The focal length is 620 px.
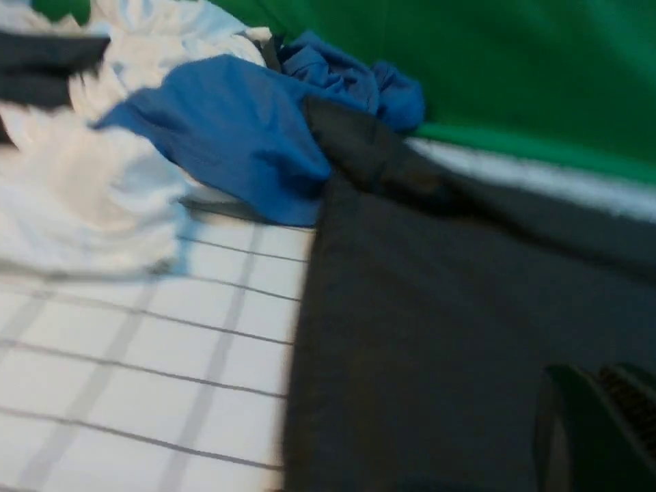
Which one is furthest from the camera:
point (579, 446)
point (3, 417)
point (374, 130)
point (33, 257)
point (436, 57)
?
point (436, 57)

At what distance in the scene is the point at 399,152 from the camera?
0.494 meters

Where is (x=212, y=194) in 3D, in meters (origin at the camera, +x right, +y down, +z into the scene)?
(-0.076, -0.034, 0.415)

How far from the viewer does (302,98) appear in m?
0.495

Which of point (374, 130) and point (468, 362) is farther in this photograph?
point (374, 130)

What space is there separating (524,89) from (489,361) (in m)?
0.354

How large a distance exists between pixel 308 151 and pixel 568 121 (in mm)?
333

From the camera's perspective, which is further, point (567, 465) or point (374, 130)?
point (374, 130)

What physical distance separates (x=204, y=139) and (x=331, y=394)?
0.194 meters

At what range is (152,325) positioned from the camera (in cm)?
32.4

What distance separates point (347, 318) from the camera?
361mm

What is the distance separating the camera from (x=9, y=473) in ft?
0.775

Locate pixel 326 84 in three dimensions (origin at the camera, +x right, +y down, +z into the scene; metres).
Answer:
(-0.001, -0.142, 0.544)

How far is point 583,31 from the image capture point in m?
0.584

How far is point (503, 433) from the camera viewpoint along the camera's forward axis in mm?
321

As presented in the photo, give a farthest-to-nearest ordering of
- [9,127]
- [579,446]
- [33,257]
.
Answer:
1. [9,127]
2. [33,257]
3. [579,446]

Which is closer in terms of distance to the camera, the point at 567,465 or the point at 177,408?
the point at 567,465

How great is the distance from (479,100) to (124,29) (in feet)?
1.112

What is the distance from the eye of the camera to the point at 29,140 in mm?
422

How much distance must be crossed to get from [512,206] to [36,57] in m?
0.374

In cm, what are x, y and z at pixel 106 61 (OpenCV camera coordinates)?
(-16.4, -13.7, 47.0)

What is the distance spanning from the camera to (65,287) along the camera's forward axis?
33.3 cm

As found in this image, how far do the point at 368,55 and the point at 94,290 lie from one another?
379 millimetres
